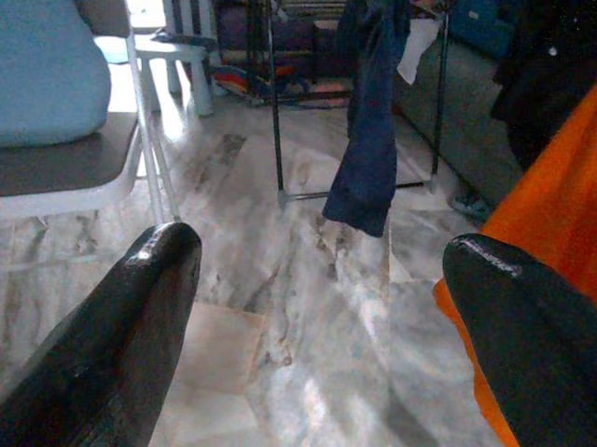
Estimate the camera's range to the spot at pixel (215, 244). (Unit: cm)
111.5 cm.
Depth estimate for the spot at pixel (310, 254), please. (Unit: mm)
1098 mm.
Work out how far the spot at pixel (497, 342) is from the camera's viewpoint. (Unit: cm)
7.9 cm.
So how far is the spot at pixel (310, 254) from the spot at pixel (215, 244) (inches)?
11.0 in.
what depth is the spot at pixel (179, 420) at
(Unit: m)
0.756 m.
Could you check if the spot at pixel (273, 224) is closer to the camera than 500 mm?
Nope.
